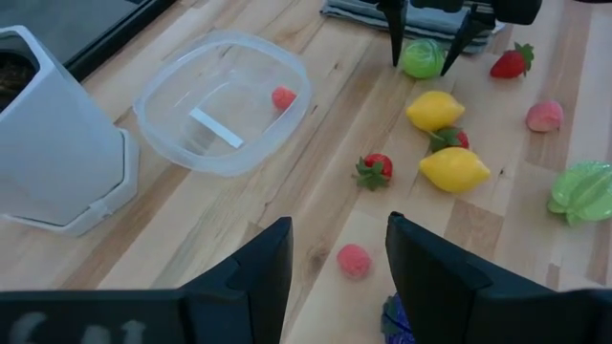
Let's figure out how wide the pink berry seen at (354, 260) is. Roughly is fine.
Approx. 0.03 metres.
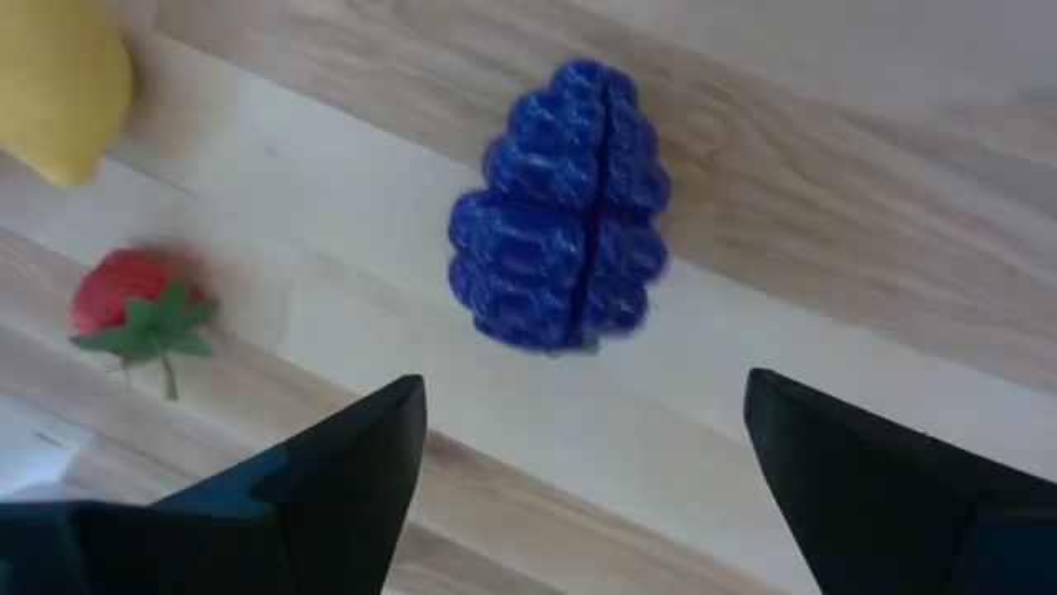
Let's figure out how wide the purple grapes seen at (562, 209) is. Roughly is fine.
Approx. 0.04 metres.
